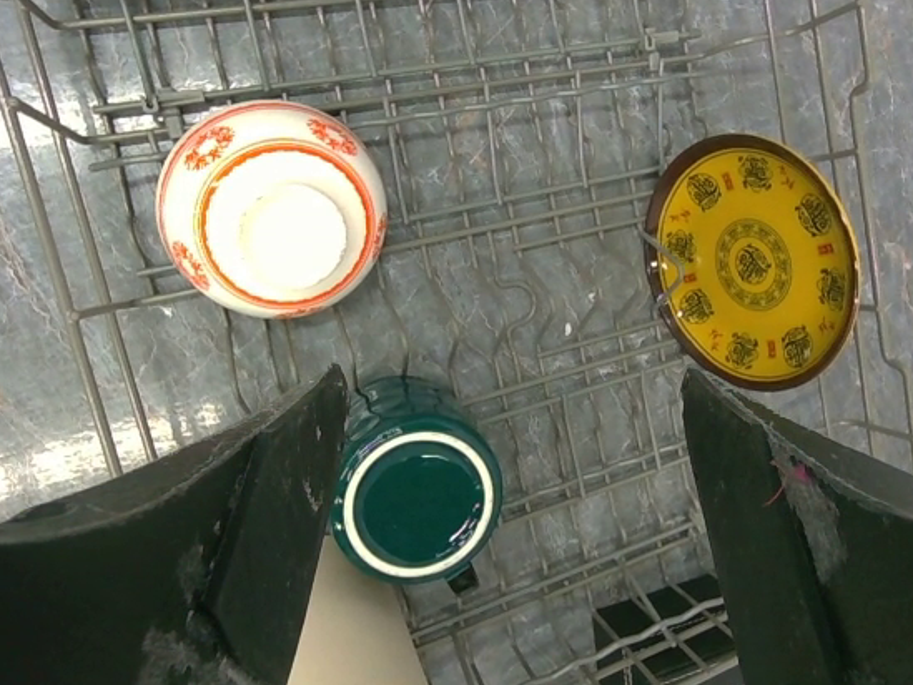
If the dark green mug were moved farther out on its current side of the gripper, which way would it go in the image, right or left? left
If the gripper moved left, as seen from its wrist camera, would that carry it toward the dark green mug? yes
